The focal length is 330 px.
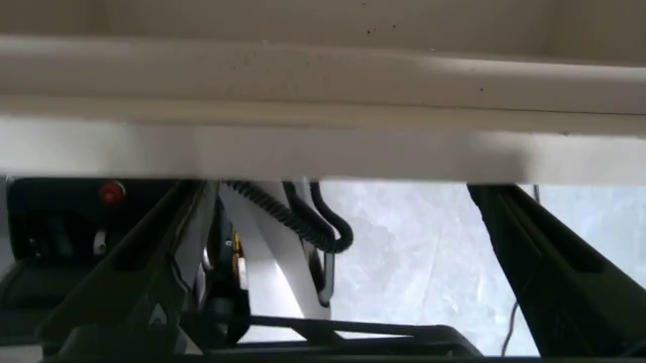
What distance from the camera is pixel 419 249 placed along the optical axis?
2.810 feet

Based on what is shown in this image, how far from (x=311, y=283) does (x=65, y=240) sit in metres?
0.37

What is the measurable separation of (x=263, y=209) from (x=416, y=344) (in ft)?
0.88

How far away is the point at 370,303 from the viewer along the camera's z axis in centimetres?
89.8

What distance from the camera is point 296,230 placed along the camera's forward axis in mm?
493

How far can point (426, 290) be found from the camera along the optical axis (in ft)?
2.96

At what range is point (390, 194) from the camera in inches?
31.40

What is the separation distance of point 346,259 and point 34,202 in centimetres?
63.5

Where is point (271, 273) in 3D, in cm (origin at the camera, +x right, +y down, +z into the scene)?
(-7.7, 14.2, 50.4)

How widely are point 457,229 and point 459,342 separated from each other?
0.61 m

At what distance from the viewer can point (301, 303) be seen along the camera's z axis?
1.740ft

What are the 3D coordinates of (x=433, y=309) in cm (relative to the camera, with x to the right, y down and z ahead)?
(31.9, 36.3, 92.5)

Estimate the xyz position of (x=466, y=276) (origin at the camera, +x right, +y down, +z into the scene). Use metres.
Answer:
(0.401, 0.263, 0.896)

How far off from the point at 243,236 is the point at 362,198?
391mm

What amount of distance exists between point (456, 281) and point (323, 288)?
1.643 ft

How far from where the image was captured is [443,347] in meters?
0.27

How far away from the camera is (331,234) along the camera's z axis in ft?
1.72

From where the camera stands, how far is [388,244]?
2.767ft
